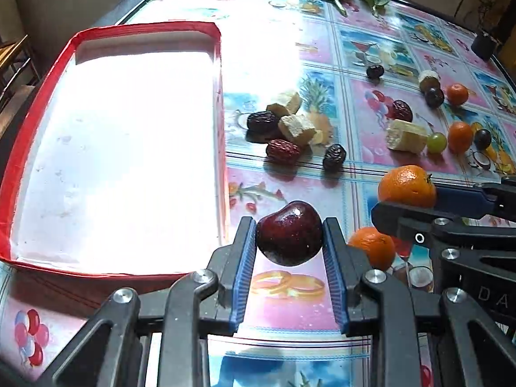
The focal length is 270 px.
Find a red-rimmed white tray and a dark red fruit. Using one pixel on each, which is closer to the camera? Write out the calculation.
Red-rimmed white tray: at (113, 183), depth ≈ 19.3 cm
Dark red fruit: at (288, 235), depth ≈ 11.0 cm
Comparison: 11.0 < 19.3
Closer to the camera: dark red fruit
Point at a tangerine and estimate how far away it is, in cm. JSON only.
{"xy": [408, 185], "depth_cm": 14.8}
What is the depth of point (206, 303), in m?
0.068
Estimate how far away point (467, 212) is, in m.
0.140
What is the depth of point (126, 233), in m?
0.173
